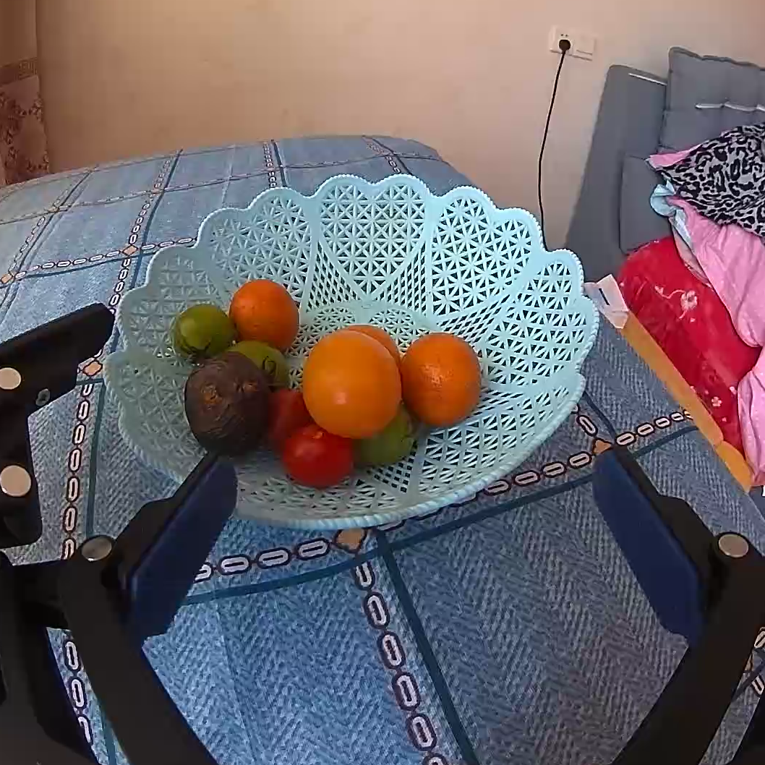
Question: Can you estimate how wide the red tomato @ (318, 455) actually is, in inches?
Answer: ~1 in.

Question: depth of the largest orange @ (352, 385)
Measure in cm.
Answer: ~15 cm.

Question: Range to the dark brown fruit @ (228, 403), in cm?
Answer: ~15 cm.

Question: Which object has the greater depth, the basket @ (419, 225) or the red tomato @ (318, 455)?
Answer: The basket.

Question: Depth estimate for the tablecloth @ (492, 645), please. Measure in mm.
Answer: ~123 mm.

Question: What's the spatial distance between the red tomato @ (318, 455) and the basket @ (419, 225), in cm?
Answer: ~16 cm.

